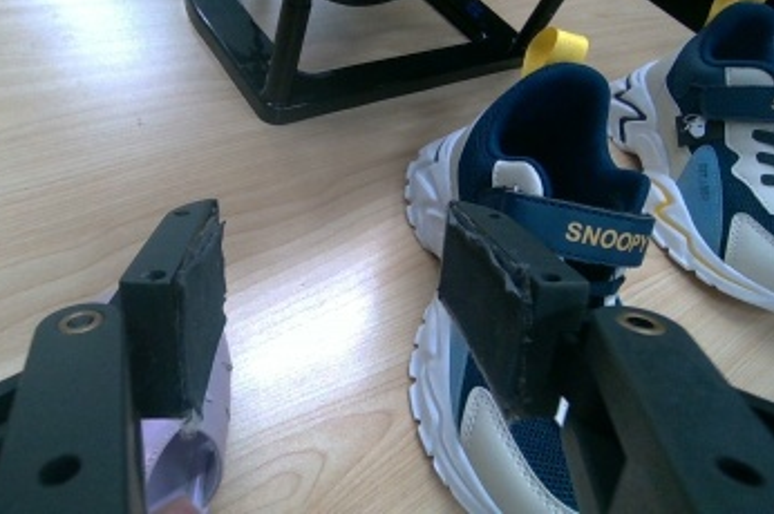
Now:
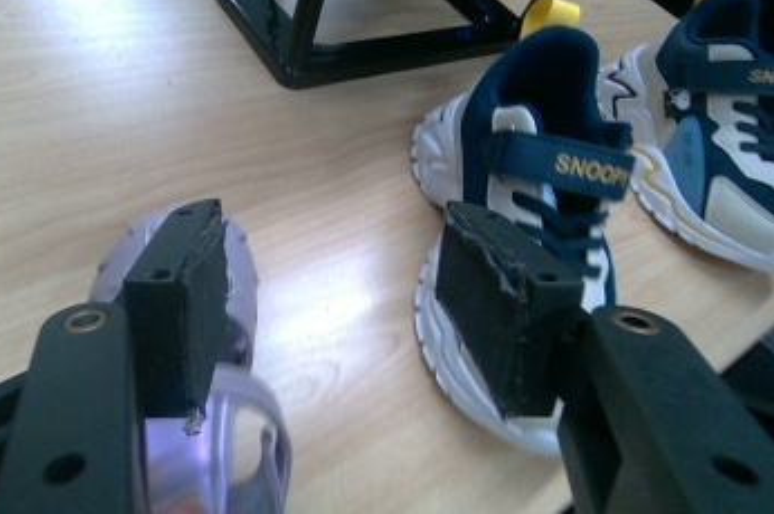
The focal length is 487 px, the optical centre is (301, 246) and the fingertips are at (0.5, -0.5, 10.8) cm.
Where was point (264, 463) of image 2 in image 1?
out of view
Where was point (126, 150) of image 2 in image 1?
[90, 205]
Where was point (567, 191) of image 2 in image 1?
[578, 260]
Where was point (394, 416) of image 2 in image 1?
[387, 512]
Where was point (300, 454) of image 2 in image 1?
out of view
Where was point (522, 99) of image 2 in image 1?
[525, 154]
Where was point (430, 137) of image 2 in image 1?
[425, 178]
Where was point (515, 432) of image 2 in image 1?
out of view
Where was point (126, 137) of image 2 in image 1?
[90, 189]
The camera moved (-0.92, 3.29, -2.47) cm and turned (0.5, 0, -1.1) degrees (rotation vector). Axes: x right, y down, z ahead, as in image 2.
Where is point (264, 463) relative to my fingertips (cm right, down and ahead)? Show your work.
In image 1: out of view, so can't triangulate
Depth by eye: about 14.4 cm
Right of the camera = (x - centre x) * depth / focal length = (264 - 301) * 14.4 / 487 = -1.1 cm
Down from the camera = (y - centre y) * depth / focal length = (463 - 246) * 14.4 / 487 = 6.4 cm
Offset = (right, down, depth) - fingertips = (-1.1, 6.4, 14.4) - (0.5, -0.5, 10.8) = (-1.6, 6.9, 3.6) cm
Between the fingers? no
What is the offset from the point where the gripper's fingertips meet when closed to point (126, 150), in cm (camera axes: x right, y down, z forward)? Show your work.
In image 1: (90, 205)
Lens distortion: small
Corrected for the turn = (90, 205) rotated by (-0.5, 0, 1.1) degrees = (91, 205)
Disparity in y = 205 - 150 = 55 px
Pixels from centre = 205 - 246 = -41 px
Depth = (focal length * move down - pixels from centre * move ahead) / disparity = (487 * 3.29 - (-41) * (-2.47)) / 55 = (1602.23 - 101.27) / 55 = 1500.96 / 55 = 27.3 cm
Right of the camera = (x - centre x) * depth / focal length = (126 - 301) * 27.3 / 487 = -9.8 cm
Down from the camera = (y - centre y) * depth / focal length = (150 - 246) * 27.3 / 487 = -5.4 cm
Offset = (right, down, depth) - fingertips = (-9.8, -5.4, 27.3) - (0.5, -0.5, 10.8) = (-10.3, -4.9, 16.5) cm
Between the fingers? no
